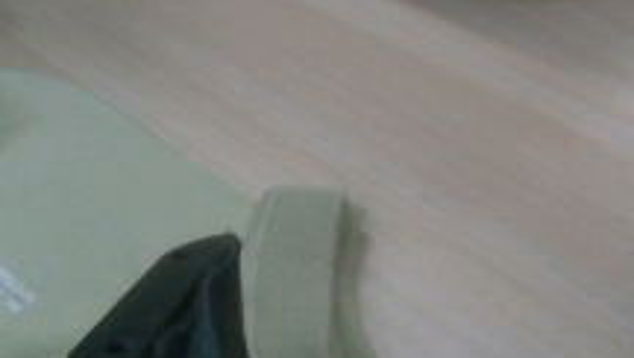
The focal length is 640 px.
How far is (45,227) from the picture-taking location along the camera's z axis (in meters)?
0.20

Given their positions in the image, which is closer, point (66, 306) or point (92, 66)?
point (66, 306)

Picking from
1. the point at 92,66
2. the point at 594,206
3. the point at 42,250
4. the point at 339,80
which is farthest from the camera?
the point at 92,66

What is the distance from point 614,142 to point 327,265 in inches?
3.73

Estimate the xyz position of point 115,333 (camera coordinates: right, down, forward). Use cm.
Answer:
(-2.1, 1.7, 7.0)

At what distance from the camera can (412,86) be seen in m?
0.21

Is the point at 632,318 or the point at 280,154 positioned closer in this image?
the point at 632,318

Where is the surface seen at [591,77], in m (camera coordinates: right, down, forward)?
(0.090, -0.033, 0.204)

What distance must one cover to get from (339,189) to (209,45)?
91mm

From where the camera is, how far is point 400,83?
217 mm

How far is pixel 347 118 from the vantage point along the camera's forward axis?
210mm

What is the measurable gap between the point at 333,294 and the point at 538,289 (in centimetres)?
5.4

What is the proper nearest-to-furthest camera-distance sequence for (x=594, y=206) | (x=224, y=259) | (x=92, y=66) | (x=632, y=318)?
(x=224, y=259)
(x=632, y=318)
(x=594, y=206)
(x=92, y=66)

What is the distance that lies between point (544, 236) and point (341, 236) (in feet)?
0.18

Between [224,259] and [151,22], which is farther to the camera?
[151,22]

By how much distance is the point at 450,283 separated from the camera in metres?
0.16

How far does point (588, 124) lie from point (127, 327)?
6.40 inches

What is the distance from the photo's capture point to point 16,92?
24.6 cm

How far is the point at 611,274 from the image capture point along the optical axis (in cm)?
15.8

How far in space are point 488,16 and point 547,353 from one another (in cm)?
13.2

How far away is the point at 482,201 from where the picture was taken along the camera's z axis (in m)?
0.18

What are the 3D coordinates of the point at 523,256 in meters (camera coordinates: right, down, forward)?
(0.056, 0.021, 0.166)

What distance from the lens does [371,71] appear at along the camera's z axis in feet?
0.73
